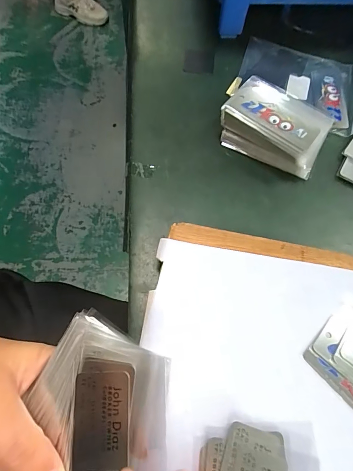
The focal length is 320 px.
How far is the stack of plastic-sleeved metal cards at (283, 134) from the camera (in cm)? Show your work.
Edge pixels: (224, 103), (320, 149)
Real size ≈ 8.6 cm
Size in the image = sqrt((320 - 224)^2 + (149 - 103)^2) = 106 px
Depth = focal length * real size / size in the image = 320 * 8.6 / 106 = 26.0 cm
